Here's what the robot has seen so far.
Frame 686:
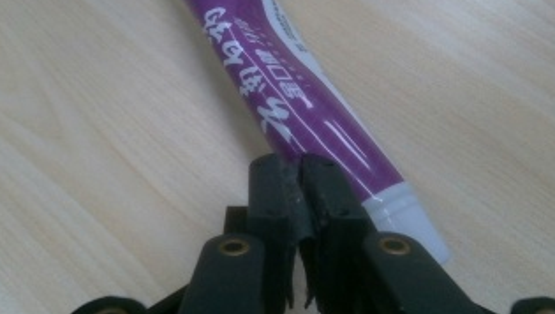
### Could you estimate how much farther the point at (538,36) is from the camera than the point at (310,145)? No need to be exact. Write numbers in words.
seven centimetres

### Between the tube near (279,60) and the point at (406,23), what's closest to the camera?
the tube near (279,60)

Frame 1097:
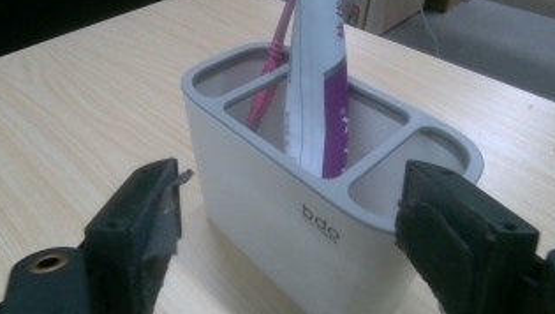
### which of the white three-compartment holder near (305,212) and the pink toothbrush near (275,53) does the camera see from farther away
the pink toothbrush

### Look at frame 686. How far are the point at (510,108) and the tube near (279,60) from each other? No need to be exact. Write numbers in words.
ten centimetres

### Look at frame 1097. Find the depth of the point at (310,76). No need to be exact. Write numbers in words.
twenty centimetres

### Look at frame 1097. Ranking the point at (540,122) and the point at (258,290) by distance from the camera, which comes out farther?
the point at (540,122)

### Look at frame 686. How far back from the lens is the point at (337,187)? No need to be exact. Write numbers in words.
nine centimetres

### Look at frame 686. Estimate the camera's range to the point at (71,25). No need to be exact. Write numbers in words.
sixteen centimetres

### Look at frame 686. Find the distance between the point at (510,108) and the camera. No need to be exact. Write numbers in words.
fifteen centimetres

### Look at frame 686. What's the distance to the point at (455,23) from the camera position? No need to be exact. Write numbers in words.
seventeen centimetres

